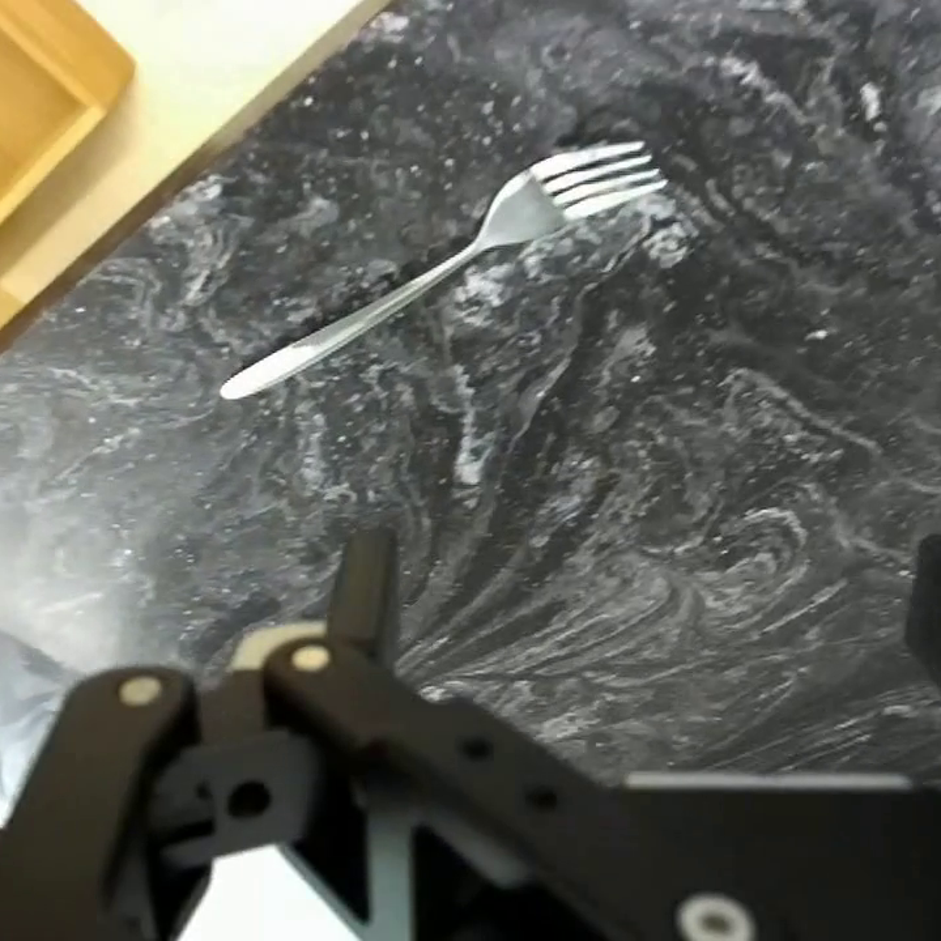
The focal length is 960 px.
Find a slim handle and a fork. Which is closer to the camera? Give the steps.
Slim handle: at (301, 354), depth: about 38.8 cm
Fork: at (586, 181), depth: about 34.7 cm
Comparison: 34.7 < 38.8
Answer: fork
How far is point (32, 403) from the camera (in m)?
0.403
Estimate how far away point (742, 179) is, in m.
0.355
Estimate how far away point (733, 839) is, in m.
0.089
